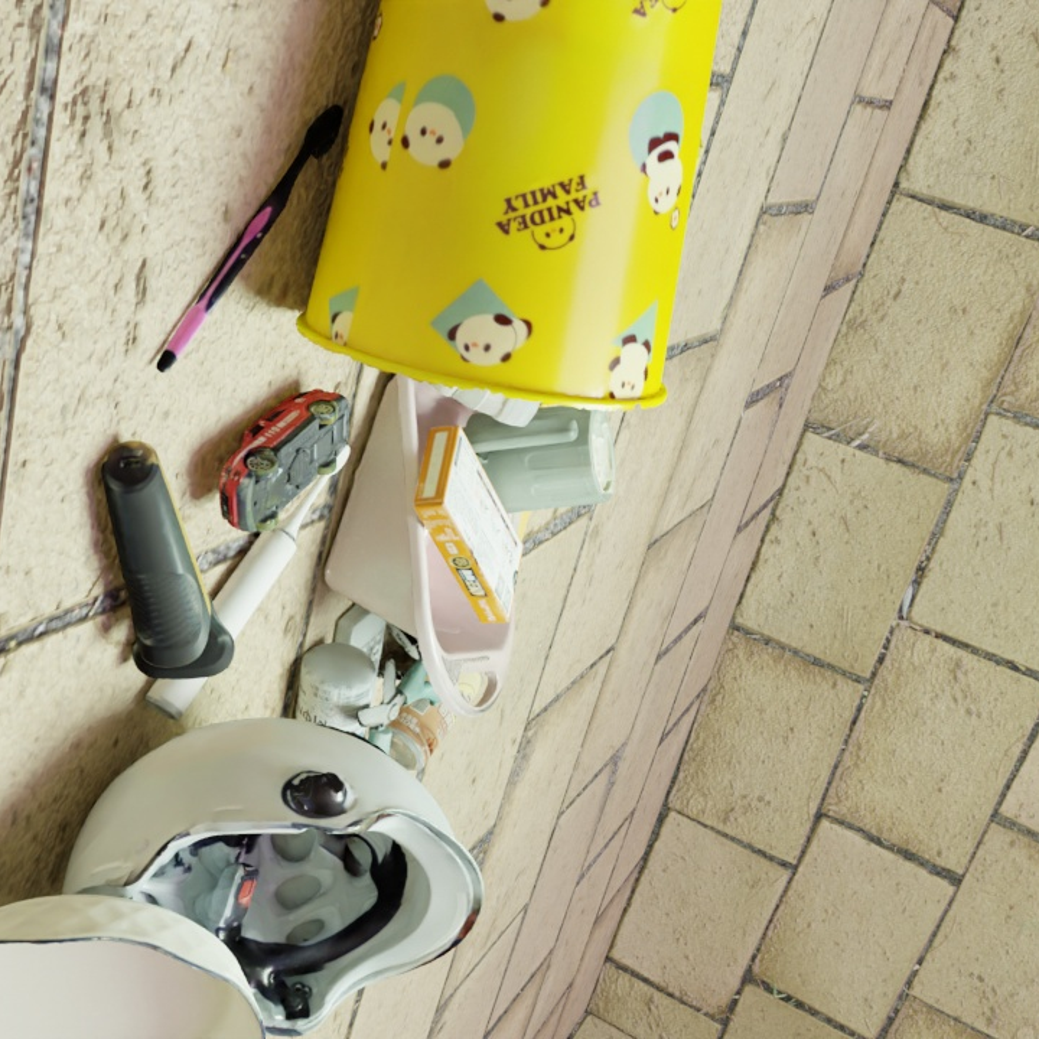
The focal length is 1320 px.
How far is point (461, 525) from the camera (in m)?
0.98
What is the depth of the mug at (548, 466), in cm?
102.7
